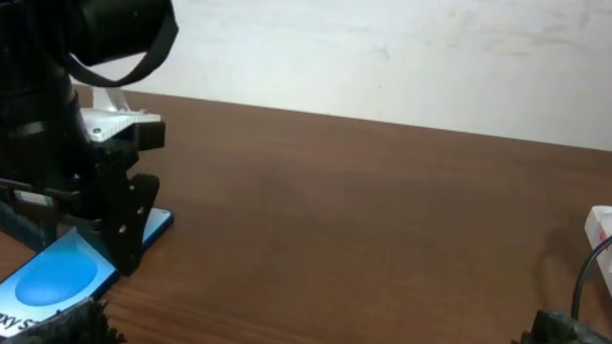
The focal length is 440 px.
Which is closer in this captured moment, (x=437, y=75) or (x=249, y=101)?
(x=437, y=75)

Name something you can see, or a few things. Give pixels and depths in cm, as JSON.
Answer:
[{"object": "phone", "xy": [46, 288], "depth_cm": 32.8}]

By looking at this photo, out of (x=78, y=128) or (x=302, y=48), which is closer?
(x=78, y=128)

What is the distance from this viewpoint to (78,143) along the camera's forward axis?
0.288 m

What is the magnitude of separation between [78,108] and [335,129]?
0.362 m

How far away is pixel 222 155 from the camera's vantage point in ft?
1.745

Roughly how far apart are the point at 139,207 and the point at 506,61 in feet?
1.505

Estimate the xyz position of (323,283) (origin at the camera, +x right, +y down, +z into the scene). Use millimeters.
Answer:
(14, 87, 347)

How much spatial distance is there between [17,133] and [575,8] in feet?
1.823

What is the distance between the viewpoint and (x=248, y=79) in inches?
25.70

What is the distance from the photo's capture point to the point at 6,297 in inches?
12.65

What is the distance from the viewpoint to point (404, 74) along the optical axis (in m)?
0.582

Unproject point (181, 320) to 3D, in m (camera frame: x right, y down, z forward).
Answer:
(-0.087, 0.104, 0.314)

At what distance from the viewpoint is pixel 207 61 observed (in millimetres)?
658

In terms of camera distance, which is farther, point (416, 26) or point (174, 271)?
point (416, 26)

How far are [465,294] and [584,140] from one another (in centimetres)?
35.0

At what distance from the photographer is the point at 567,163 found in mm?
523

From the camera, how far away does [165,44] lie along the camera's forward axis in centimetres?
29.7
